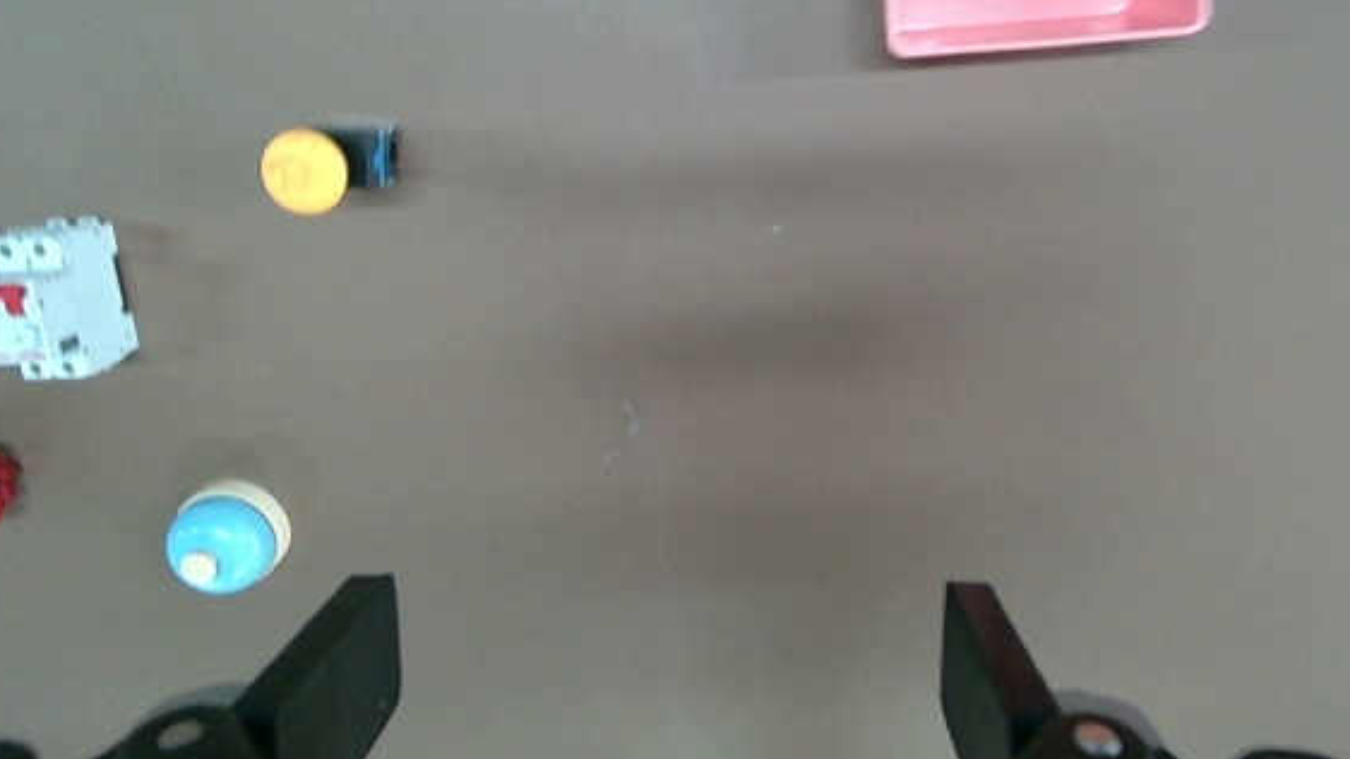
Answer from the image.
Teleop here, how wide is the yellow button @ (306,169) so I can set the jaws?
It's about 1.5 in across.
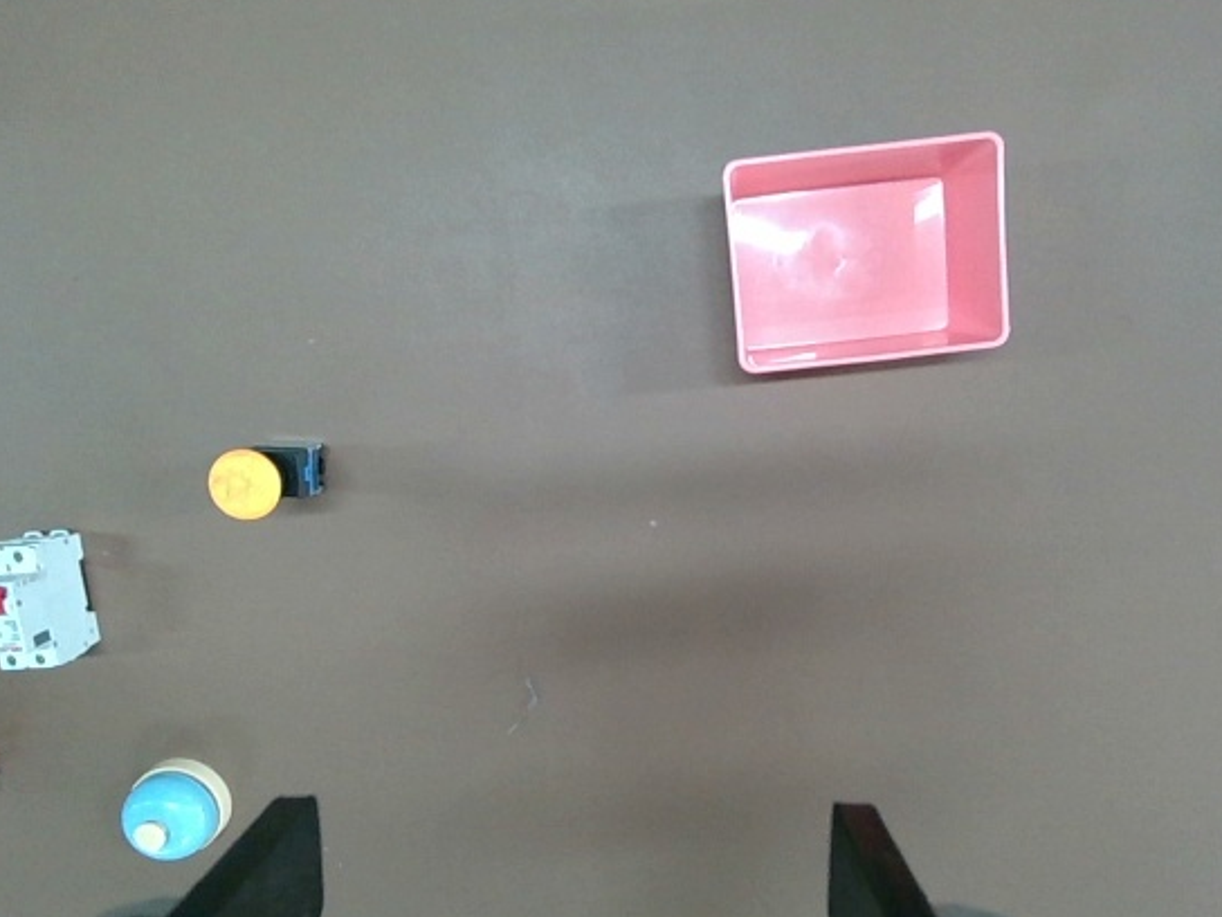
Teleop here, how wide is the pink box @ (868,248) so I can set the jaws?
It's about 5.9 in across.
